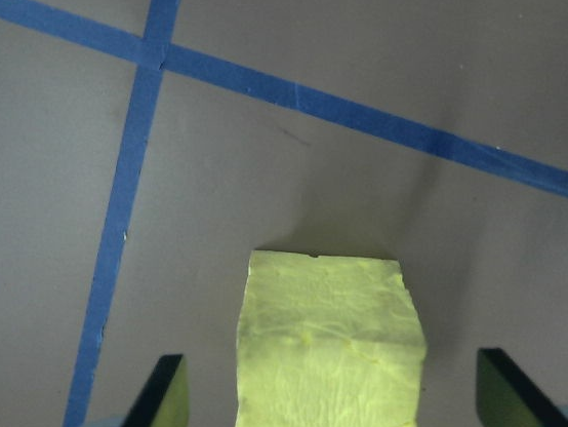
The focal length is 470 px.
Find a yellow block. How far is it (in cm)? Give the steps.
Pixel: (332, 348)
Endpoints: (238, 341), (425, 343)
Span in pixels = √((425 − 238)² + (343 − 341)²) = 187 px
True span ≈ 5.7 cm
Depth = focal length × true span / span in pixels = 470 × 5.7 / 187 = 14.3 cm
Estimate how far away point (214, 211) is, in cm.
19.5
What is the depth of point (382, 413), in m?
0.149
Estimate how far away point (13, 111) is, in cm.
18.6
